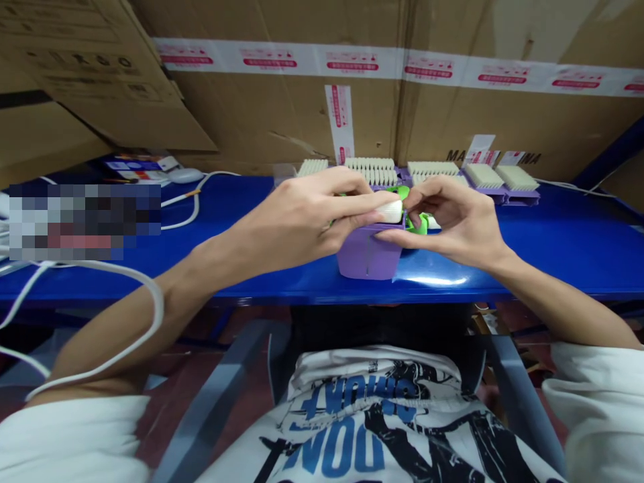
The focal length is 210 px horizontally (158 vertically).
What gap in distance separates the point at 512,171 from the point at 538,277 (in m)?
0.39

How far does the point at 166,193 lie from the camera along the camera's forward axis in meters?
0.58

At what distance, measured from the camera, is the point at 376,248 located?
0.22 meters

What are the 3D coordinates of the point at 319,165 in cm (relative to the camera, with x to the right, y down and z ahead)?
(-0.2, -21.4, 46.8)

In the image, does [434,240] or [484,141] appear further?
[484,141]

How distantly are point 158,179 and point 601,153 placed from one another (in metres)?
1.00

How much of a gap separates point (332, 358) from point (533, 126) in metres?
0.72

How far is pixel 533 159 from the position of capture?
1.254 feet

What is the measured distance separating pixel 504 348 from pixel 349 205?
0.49 meters

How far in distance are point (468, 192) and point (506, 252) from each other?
8.6cm

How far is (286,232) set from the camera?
14.5 cm

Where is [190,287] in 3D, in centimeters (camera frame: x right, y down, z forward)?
(-8.9, 4.4, 17.9)

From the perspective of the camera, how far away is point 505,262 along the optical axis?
157mm

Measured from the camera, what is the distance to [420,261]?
351 mm

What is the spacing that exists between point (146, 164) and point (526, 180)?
792 mm

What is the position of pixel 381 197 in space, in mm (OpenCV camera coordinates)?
(49, -48, 168)

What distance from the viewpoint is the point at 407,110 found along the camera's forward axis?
0.37m

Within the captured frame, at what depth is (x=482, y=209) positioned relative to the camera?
14.4cm

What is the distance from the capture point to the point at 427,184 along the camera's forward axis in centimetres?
15.5

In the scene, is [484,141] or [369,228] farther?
[484,141]

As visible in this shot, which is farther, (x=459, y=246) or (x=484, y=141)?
(x=484, y=141)
